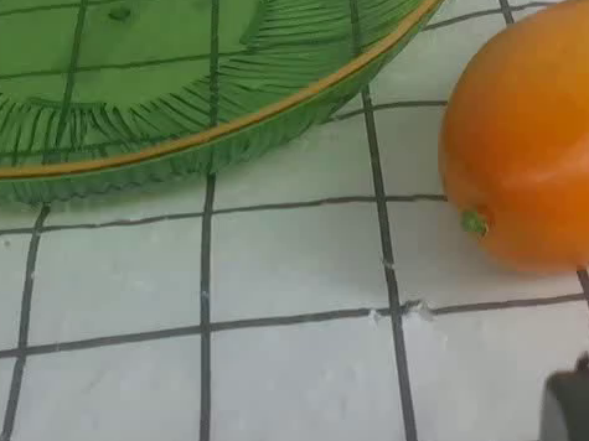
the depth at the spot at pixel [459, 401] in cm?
Around 26.1 cm.
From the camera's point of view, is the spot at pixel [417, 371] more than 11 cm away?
Yep.
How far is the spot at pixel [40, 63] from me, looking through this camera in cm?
Around 37.7 cm.
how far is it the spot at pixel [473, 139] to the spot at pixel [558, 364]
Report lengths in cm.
Around 5.7 cm.
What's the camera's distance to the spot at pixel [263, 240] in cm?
Around 30.4 cm.
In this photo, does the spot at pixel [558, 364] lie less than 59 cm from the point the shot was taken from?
Yep.
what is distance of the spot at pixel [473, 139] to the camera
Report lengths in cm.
Around 25.8 cm.
